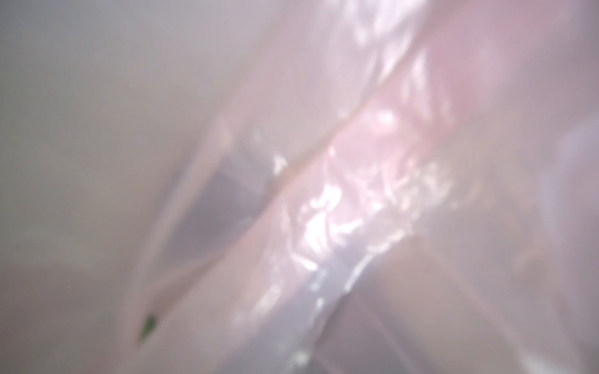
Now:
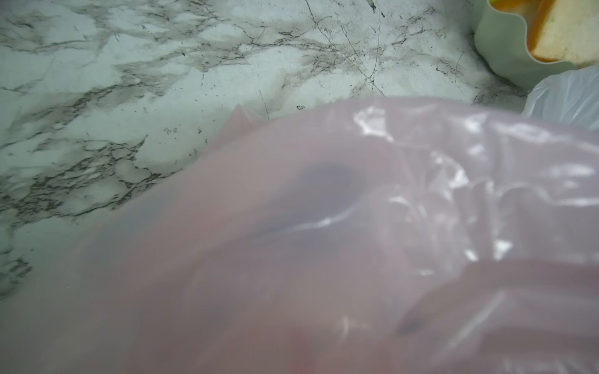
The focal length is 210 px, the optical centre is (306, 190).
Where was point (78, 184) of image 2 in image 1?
out of view
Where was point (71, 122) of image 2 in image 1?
out of view
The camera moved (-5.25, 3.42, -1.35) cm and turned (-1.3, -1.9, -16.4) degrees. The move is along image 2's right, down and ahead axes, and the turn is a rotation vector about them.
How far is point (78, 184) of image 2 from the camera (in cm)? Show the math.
Same point in image 1: out of view, so can't triangulate
Depth by eye ≈ 15.2 cm
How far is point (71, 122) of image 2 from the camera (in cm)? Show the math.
Same point in image 1: out of view, so can't triangulate
Depth by eye ≈ 16.0 cm
